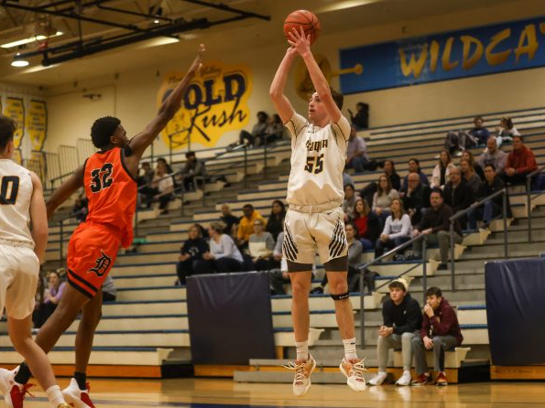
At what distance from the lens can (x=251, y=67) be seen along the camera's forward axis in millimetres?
25032

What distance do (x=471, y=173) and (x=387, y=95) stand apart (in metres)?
8.45

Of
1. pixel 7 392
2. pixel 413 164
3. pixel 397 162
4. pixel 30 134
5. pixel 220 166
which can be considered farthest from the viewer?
pixel 30 134

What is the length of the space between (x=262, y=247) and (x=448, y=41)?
9044 mm

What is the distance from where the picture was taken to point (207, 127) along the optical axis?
85.0 ft

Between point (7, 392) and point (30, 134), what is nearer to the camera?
point (7, 392)

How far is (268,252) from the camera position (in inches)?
592

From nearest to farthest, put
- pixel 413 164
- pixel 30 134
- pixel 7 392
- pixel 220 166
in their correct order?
pixel 7 392 → pixel 413 164 → pixel 220 166 → pixel 30 134

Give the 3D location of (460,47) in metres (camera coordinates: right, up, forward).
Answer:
(4.50, 3.77, 21.47)

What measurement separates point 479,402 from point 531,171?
7539 millimetres

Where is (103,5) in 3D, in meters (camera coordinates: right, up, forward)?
(-4.25, 4.97, 22.44)

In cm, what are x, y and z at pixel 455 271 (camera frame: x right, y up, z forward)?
(270, -99, 1320)

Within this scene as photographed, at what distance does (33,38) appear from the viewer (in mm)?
22316

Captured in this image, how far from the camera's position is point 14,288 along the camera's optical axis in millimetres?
5606

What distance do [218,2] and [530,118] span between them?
8066 mm

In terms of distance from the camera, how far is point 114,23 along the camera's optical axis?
22.0 metres

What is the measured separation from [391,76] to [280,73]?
16.2m

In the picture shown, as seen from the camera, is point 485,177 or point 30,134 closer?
point 485,177

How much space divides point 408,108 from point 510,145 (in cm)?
531

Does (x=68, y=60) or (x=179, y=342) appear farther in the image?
(x=68, y=60)

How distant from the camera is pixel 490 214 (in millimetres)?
14069

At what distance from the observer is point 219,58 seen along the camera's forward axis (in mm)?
25626

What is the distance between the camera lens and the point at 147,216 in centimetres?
2111
